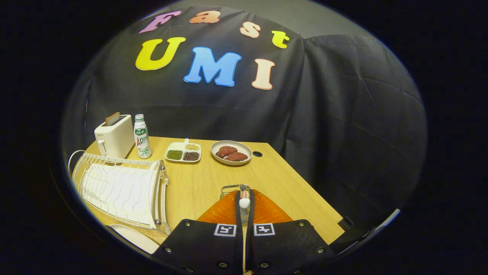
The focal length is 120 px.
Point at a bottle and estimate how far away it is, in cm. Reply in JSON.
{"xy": [141, 136], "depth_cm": 33.7}
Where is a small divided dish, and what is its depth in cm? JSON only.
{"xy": [177, 146], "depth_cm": 53.7}
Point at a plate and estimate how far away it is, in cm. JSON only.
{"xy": [241, 147], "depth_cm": 67.5}
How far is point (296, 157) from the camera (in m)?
1.011
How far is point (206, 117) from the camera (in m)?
0.810
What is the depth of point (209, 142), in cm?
69.1
